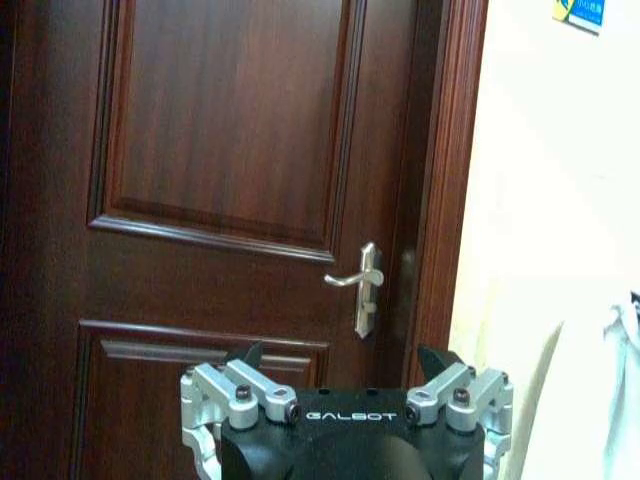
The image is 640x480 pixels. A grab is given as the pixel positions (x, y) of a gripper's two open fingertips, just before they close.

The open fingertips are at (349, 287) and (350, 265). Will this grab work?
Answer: Yes

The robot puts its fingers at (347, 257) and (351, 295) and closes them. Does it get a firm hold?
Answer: Yes

